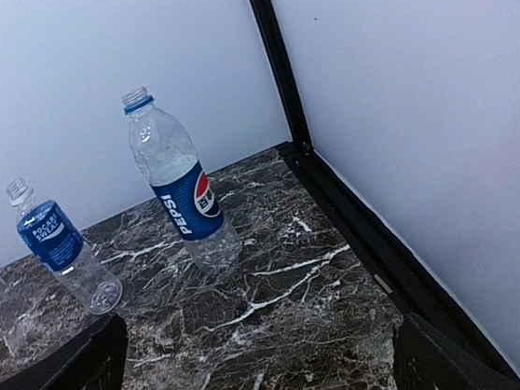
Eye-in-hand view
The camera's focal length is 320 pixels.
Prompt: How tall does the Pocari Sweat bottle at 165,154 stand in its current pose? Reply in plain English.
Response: As it sits, the Pocari Sweat bottle at 165,154 is 22.5 centimeters tall.

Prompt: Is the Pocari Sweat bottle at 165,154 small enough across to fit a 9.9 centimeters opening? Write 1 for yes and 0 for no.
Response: 1

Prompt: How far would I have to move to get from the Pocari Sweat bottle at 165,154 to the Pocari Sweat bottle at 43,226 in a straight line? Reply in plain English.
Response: The 3D distance between the Pocari Sweat bottle at 165,154 and the Pocari Sweat bottle at 43,226 comes to 16.8 centimeters.

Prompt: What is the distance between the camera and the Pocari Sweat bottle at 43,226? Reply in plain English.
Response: In camera coordinates, the Pocari Sweat bottle at 43,226 has a depth of 29.5 centimeters.

